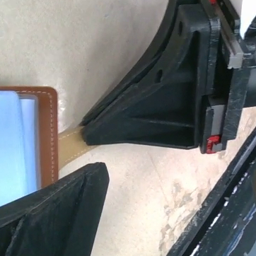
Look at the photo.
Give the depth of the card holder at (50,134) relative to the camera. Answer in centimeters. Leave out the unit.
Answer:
19.4
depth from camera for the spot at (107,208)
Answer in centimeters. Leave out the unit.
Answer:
27.0
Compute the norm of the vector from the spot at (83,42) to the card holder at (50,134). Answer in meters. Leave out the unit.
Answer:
0.073
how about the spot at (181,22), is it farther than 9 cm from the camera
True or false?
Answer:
true
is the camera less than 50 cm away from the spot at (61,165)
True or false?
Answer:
true
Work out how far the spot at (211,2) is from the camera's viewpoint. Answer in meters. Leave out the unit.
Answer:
0.156
